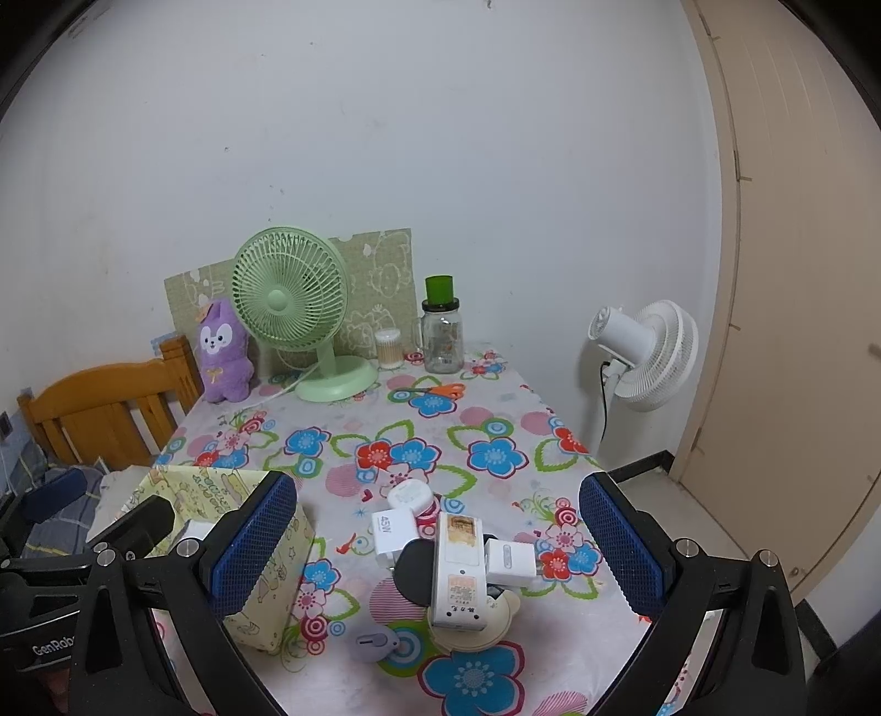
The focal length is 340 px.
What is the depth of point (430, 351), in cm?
65.9
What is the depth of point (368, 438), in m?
0.51
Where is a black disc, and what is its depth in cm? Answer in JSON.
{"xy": [416, 568], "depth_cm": 26.9}
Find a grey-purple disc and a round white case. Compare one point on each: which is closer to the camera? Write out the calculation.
Grey-purple disc: pixel (375, 642), depth ≈ 21.7 cm
Round white case: pixel (409, 496), depth ≈ 36.6 cm
Compare the depths: 21.7 < 36.6
Closer to the camera: grey-purple disc
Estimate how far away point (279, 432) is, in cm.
53.0
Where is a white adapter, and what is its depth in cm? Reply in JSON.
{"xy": [512, 562], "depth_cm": 26.8}
